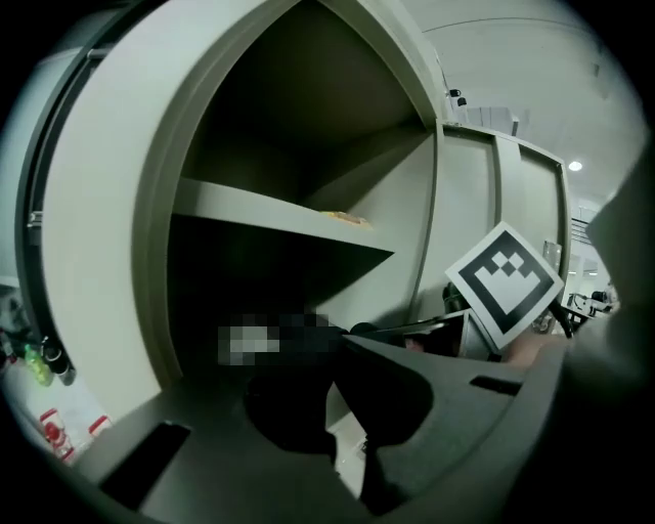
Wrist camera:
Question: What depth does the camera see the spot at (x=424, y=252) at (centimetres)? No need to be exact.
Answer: 21

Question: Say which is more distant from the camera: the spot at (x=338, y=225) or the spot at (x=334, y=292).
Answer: spot at (x=334, y=292)

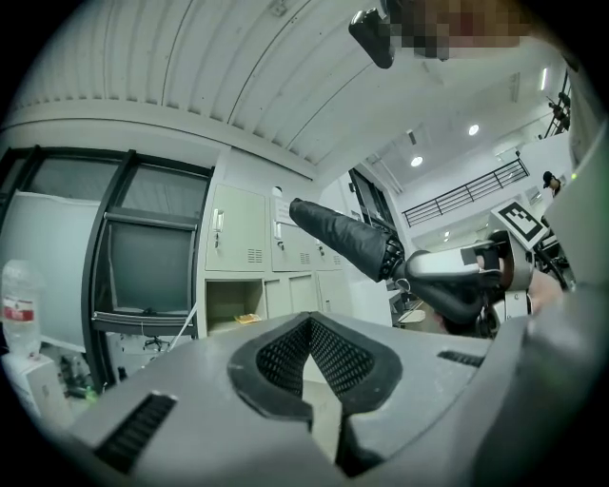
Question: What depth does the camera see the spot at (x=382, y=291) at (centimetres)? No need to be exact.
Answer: 125

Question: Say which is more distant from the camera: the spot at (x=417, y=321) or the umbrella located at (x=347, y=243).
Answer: spot at (x=417, y=321)

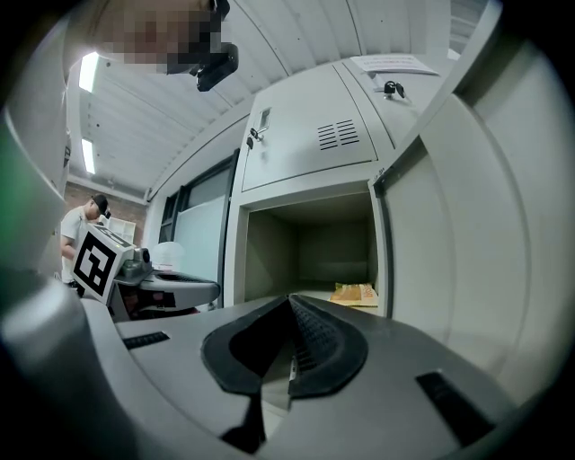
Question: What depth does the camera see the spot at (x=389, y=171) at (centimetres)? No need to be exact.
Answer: 12

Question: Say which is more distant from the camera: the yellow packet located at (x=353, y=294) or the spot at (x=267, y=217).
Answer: spot at (x=267, y=217)

